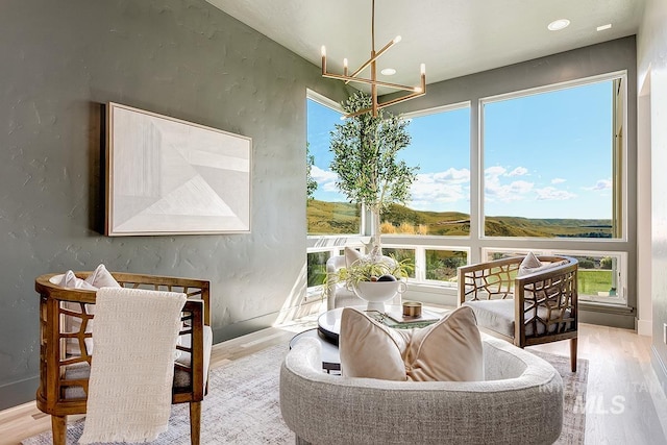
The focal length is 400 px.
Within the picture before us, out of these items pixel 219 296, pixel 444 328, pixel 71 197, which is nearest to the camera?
pixel 444 328

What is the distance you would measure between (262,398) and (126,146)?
1909 millimetres

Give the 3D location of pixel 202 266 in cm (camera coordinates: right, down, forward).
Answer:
(-110, 37, 334)

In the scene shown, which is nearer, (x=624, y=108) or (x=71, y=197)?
(x=71, y=197)

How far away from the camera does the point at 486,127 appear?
498cm

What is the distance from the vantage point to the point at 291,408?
1.03 metres

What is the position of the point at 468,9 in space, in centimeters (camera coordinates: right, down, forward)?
(120, -188, 351)

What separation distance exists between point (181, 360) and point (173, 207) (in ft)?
5.03

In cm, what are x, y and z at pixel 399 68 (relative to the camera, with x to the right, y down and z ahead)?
(80, -187, 479)

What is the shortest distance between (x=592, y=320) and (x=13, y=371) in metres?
5.02

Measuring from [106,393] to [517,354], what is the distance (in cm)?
153

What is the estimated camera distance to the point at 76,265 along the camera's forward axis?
2.52 meters

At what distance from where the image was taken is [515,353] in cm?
122

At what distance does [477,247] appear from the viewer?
496 cm

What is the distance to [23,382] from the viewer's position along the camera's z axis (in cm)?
230

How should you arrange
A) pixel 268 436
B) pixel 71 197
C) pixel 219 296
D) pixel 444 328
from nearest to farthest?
pixel 444 328
pixel 268 436
pixel 71 197
pixel 219 296

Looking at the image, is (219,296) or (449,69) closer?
(219,296)

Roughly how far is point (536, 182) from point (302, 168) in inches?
108

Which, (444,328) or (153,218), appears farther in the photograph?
(153,218)

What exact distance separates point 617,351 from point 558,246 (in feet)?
4.47

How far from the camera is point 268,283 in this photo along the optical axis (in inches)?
159

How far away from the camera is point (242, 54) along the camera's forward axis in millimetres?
3734

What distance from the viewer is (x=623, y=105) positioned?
162 inches
